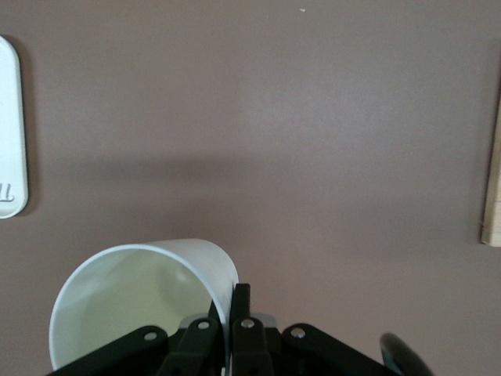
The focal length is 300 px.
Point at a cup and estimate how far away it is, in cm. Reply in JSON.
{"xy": [133, 286], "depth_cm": 17.7}
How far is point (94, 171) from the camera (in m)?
0.375
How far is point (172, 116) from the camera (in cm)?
36.1
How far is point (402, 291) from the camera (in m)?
0.387
